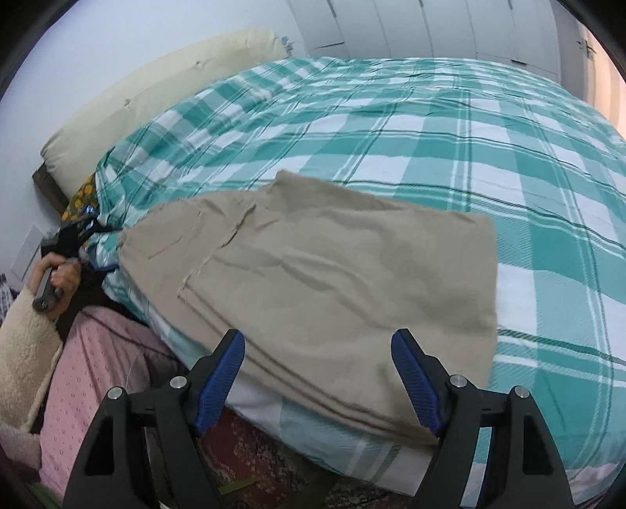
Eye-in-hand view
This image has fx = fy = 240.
### What distance separates the teal-and-white plaid bedspread at (450, 129) from the patterned rug at (254, 450)?
91.7 centimeters

### How far is the point at (251, 401) located from the point at (224, 440)?
60.8 centimeters

### Find the difference in distance from the camera, the patterned rug at (254, 450) versus the teal-and-white plaid bedspread at (450, 129).
19.4 centimeters

### What's the 3D distance the point at (253, 343) to the point at (417, 460)?
15.3 centimeters

### nearer the camera? the point at (176, 197) or the point at (425, 198)
the point at (425, 198)

### Distance from camera: which is greater, the point at (251, 401) or the point at (224, 440)?
the point at (224, 440)

